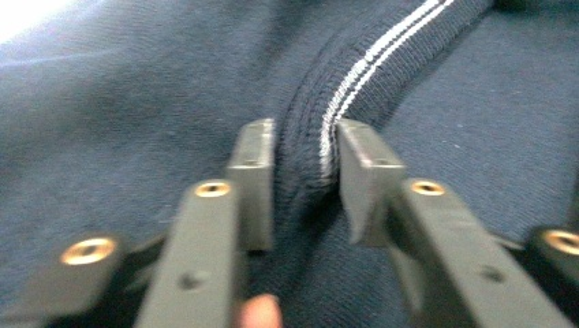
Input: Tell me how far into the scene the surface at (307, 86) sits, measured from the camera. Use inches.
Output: 4.4 inches
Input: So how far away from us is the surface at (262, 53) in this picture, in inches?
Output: 4.9 inches
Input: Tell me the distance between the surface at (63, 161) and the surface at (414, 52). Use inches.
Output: 6.0 inches
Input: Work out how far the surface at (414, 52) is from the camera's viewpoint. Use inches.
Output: 5.2 inches
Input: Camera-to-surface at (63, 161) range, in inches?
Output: 4.3 inches
